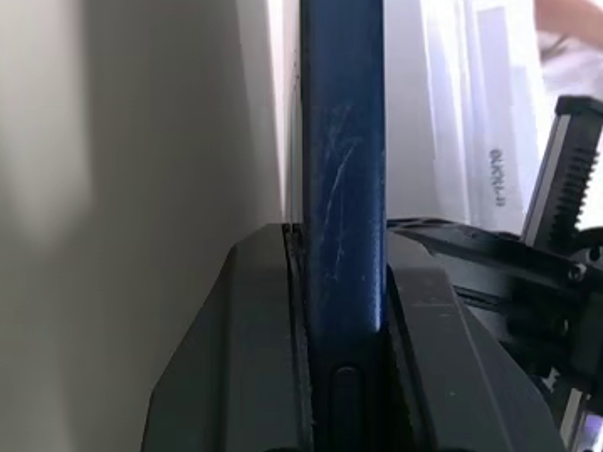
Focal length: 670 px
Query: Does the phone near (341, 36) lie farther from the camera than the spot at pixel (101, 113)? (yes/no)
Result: no
